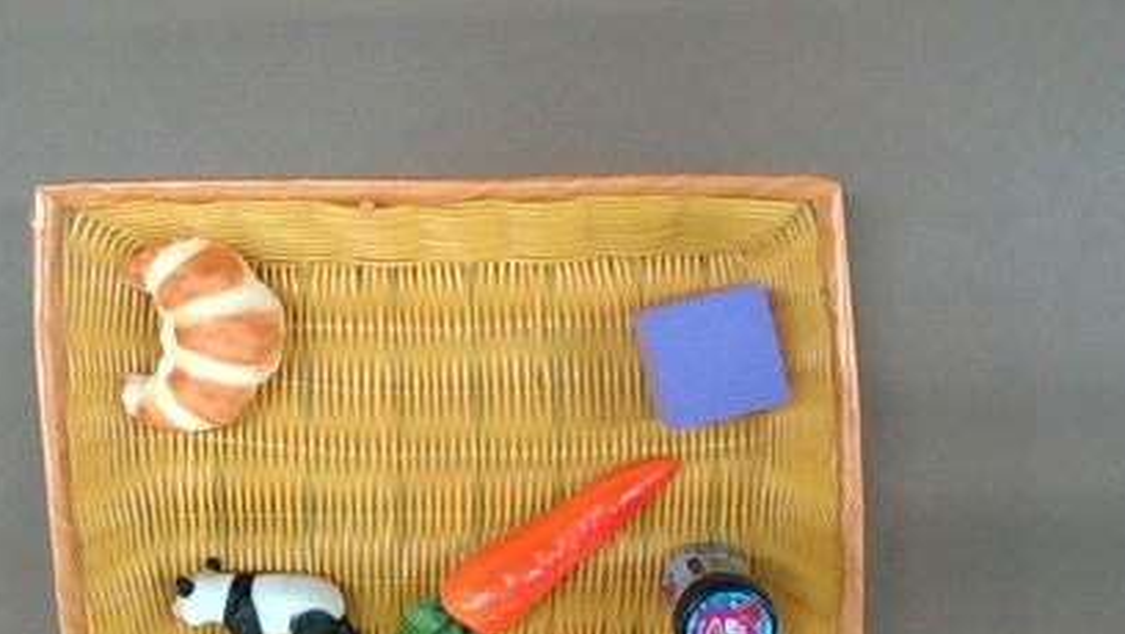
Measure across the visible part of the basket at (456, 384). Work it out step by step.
Real size ≈ 39.8 cm
Opposite edges: (45, 467), (858, 459)
Size in pixels = sqrt((858 - 45)^2 + (467 - 459)^2) = 813 px
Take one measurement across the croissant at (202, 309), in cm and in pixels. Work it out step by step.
Real size ≈ 9.5 cm
Opposite edges: (202, 241), (202, 428)
Size in pixels = 428 - 241 = 187 px
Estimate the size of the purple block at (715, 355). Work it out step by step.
Real size ≈ 6.4 cm
Opposite edges: (647, 373), (775, 341)
Size in pixels = sqrt((775 - 647)^2 + (373 - 341)^2) = 132 px
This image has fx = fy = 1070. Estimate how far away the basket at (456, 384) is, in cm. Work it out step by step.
Depth = focal length * real size / size in pixels = 1070 * 39.8 / 813 = 52.4 cm
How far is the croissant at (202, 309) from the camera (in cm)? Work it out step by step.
Depth = focal length * real size / size in pixels = 1070 * 9.5 / 187 = 54.4 cm
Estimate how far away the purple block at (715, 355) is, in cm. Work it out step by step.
Depth = focal length * real size / size in pixels = 1070 * 6.4 / 132 = 51.9 cm
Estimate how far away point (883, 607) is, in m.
0.59
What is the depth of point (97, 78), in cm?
57.3
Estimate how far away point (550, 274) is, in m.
0.58
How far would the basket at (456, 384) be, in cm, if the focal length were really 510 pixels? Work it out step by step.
Depth = focal length * real size / size in pixels = 510 * 39.8 / 813 = 25.0 cm
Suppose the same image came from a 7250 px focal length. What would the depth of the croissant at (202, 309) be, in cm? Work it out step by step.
Depth = focal length * real size / size in pixels = 7250 * 9.5 / 187 = 368.3 cm
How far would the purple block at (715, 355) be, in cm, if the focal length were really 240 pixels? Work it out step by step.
Depth = focal length * real size / size in pixels = 240 * 6.4 / 132 = 11.6 cm
